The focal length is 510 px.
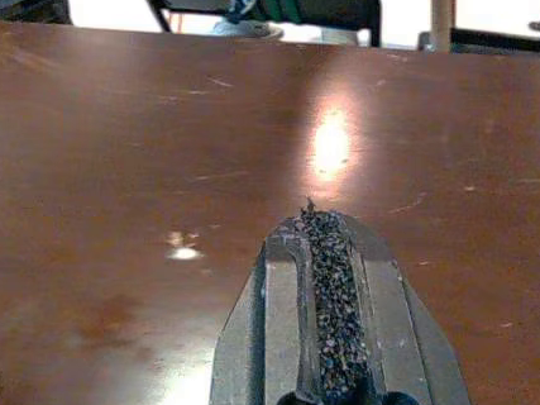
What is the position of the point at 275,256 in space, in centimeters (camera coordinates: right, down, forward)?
(0.1, 0.9, 8.7)

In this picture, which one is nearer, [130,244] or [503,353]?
[503,353]

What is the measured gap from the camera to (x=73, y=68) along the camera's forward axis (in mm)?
423

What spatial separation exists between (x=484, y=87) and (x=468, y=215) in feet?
0.485

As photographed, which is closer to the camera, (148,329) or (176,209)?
(148,329)

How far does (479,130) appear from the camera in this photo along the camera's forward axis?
0.324m

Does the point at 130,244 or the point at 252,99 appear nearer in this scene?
the point at 130,244

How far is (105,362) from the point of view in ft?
0.682

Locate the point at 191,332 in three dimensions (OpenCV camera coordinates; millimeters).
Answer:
(-33, 54, 218)

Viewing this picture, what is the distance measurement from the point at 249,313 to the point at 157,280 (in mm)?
171

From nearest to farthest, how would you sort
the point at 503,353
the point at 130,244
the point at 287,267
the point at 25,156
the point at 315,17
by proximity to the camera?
the point at 287,267, the point at 503,353, the point at 130,244, the point at 25,156, the point at 315,17

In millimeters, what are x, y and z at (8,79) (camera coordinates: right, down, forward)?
(-218, -103, 410)

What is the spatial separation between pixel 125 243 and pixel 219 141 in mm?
101

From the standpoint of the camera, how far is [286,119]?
1.137ft

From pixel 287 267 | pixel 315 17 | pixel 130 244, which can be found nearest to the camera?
pixel 287 267

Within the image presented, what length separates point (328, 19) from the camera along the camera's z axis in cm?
75.9

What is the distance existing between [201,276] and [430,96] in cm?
22.0

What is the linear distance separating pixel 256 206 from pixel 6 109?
22.5cm

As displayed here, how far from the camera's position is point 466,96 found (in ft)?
1.174

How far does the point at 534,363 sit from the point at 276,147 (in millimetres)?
184

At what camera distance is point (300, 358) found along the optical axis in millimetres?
71

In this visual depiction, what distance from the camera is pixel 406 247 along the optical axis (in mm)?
249

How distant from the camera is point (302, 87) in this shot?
14.94 inches
